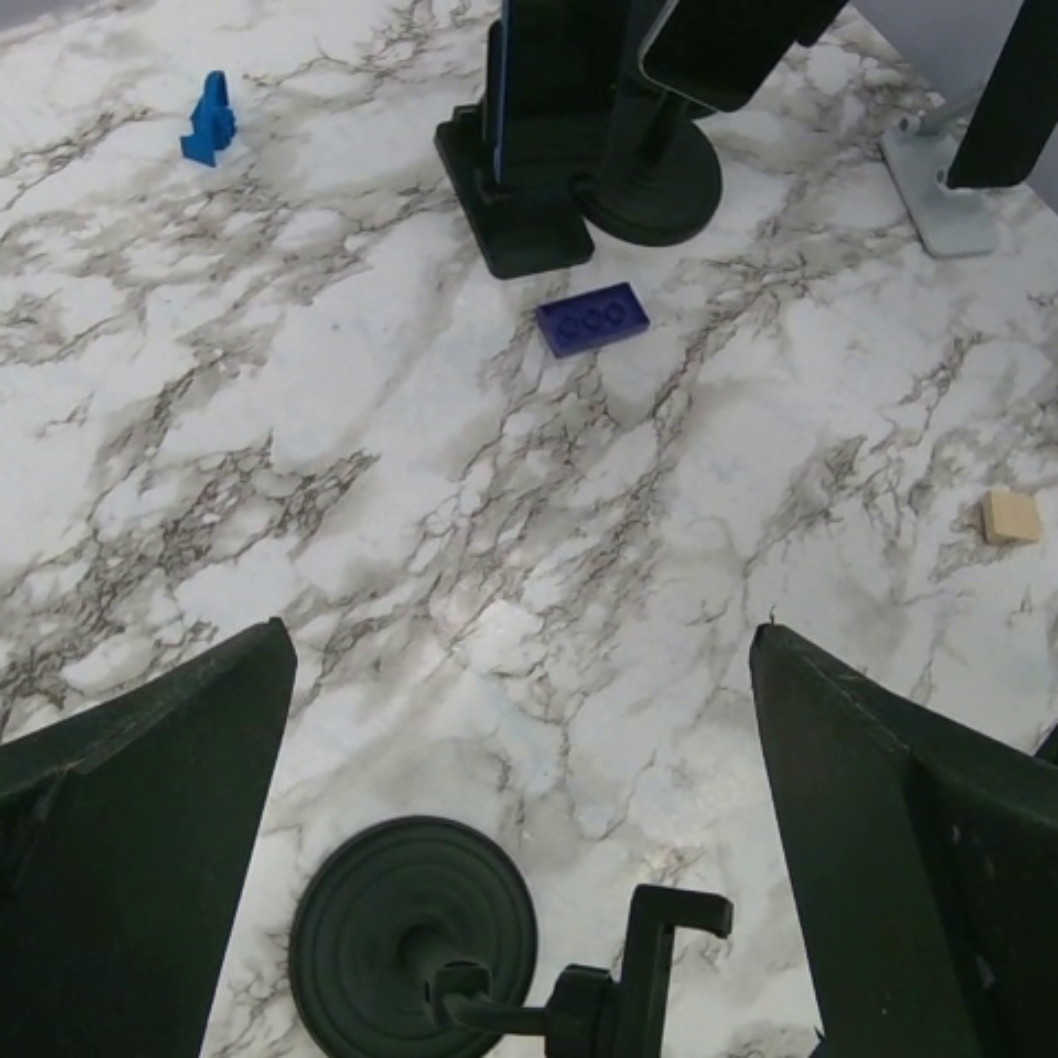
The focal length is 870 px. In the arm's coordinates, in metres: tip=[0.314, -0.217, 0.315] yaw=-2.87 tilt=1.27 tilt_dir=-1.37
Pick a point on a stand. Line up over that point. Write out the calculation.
Stand: at (415, 920)
Spot straight below the gripper: (398, 803)
Offset right in the picture ≈ 0.010 m
Offset up in the picture ≈ -0.051 m
Picture right, in the arm's axes = (cos(yaw), sin(yaw)) = (cos(-2.87), sin(-2.87)) = (-0.963, -0.268)
Picture up, in the arm's axes = (-sin(yaw), cos(yaw)) = (0.268, -0.963)
Move = offset right × picture right + offset up × picture up = 0.010 × (-0.963, -0.268) + (-0.051) × (0.268, -0.963) = (-0.023, 0.046) m
Goal = tip + move = (0.314, -0.217) + (-0.023, 0.046) = (0.291, -0.171) m
Distance to move = √((-0.023)² + 0.046²) = 0.051 m
Already lined up (within 0.02 m)? 0.051 ≥ 0.02, so no
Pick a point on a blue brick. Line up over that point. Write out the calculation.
Blue brick: at (587, 320)
Spot straight below the gripper: (398, 803)
Offset right in the picture ≈ 0.091 m
Offset up in the picture ≈ 0.278 m
Picture right, in the arm's axes = (cos(yaw), sin(yaw)) = (cos(-2.87), sin(-2.87)) = (-0.963, -0.268)
Picture up, in the arm's axes = (-sin(yaw), cos(yaw)) = (0.268, -0.963)
Move = offset right × picture right + offset up × picture up = 0.091 × (-0.963, -0.268) + 0.278 × (0.268, -0.963) = (-0.013, -0.292) m
Goal = tip + move = (0.314, -0.217) + (-0.013, -0.292) = (0.301, -0.509) m
Distance to move = √((-0.013)² + (-0.292)²) = 0.292 m
Already lined up (within 0.02 m)? 0.292 ≥ 0.02, so no
